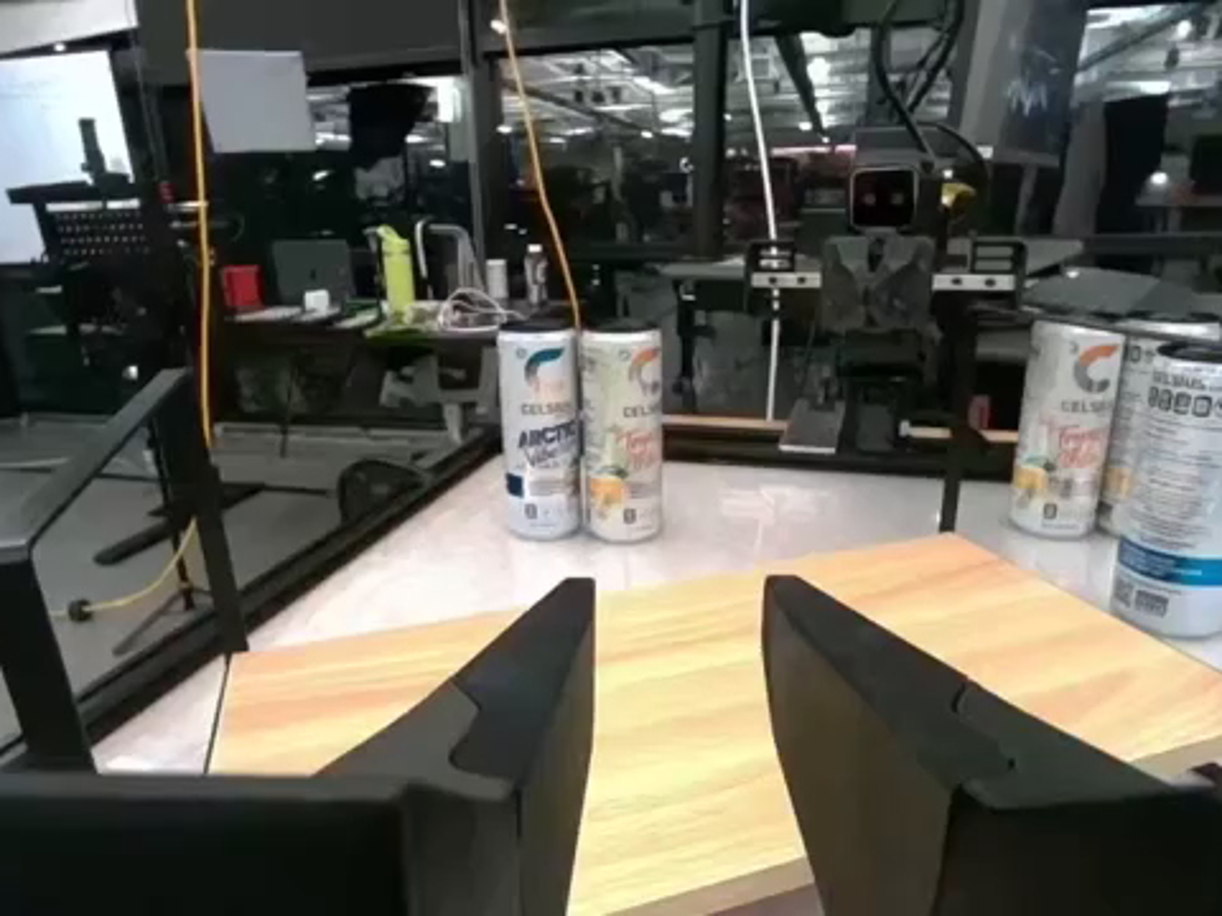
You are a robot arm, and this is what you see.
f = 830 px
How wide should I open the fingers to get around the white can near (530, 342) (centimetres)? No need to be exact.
6 centimetres
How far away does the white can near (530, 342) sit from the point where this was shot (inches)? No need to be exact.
23 inches
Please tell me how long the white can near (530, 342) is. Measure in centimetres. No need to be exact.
16 centimetres
